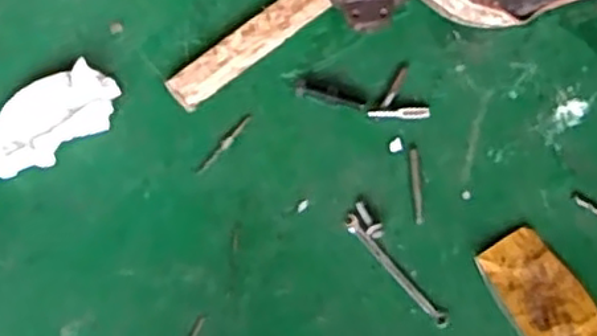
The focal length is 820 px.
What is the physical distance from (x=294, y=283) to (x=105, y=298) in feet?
0.554

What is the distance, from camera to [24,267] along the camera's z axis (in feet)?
2.507

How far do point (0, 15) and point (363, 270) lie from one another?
44.9cm

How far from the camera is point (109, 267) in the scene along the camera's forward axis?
753 mm

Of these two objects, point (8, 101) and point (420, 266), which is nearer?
point (420, 266)

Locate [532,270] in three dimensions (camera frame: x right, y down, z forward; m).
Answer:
(0.207, 0.091, 0.716)

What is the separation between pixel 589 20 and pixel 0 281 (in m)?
0.610

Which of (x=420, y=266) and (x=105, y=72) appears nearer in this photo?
(x=420, y=266)

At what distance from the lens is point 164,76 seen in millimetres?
809

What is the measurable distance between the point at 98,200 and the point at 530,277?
397mm

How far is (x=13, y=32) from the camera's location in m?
0.839

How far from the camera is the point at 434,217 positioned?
739mm

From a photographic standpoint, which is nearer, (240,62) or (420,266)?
(420,266)

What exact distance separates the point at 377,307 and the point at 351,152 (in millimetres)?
149

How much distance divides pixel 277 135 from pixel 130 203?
14.9cm

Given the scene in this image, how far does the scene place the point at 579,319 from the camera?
0.700 m

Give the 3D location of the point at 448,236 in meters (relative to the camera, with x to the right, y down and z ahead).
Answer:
(0.134, 0.061, 0.733)

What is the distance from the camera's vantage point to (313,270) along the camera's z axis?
0.742 metres

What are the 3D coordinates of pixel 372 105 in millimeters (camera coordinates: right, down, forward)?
(70, -60, 779)

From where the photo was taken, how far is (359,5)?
2.497ft

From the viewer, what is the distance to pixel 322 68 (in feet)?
2.617
